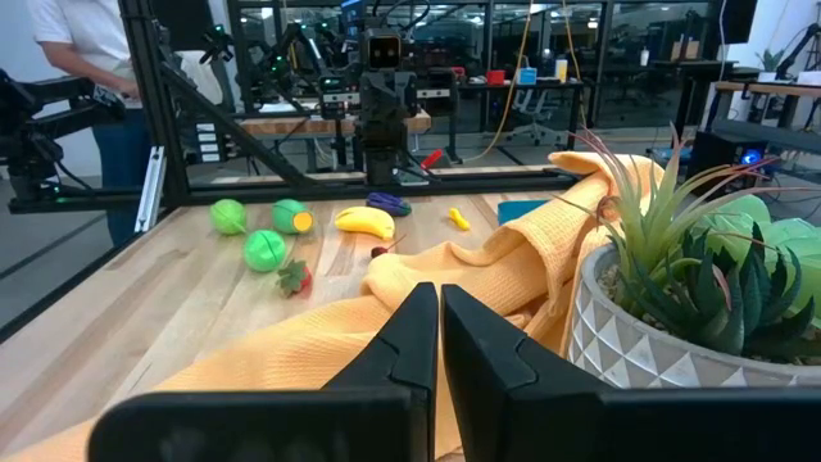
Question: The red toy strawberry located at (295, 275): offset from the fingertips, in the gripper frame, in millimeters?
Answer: It's 133 millimeters to the left, 149 millimeters down and 306 millimeters forward.

